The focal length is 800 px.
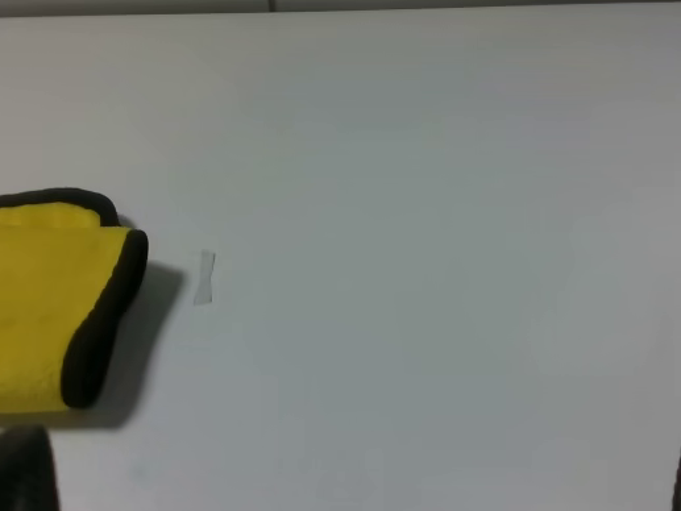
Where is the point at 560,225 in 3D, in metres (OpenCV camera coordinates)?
(0.134, -0.018, 0.492)

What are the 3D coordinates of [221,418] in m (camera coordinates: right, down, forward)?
(-0.060, 0.082, 0.403)

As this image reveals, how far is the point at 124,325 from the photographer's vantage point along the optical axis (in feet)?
1.469

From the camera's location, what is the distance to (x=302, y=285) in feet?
1.518

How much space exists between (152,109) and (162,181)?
7.8cm

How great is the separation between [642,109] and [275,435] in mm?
351

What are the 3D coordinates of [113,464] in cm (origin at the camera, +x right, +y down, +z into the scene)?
(-10.9, 10.1, 38.8)

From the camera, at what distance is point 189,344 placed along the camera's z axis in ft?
1.432

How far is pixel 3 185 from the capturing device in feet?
1.747

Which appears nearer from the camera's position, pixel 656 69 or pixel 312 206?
pixel 312 206

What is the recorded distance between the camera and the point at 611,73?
23.42 inches

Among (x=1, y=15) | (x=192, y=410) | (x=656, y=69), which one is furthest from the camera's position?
(x=1, y=15)

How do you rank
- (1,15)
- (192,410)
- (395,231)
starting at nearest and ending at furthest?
(192,410) → (395,231) → (1,15)

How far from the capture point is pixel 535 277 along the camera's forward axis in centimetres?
46.3

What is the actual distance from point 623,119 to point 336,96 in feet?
0.659

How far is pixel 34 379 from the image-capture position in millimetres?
390

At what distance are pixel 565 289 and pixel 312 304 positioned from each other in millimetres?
144

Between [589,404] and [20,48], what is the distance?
0.503 m

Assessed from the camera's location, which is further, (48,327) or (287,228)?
(287,228)

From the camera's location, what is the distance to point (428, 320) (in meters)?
0.442

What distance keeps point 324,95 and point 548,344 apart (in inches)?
10.19

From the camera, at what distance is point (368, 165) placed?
534mm
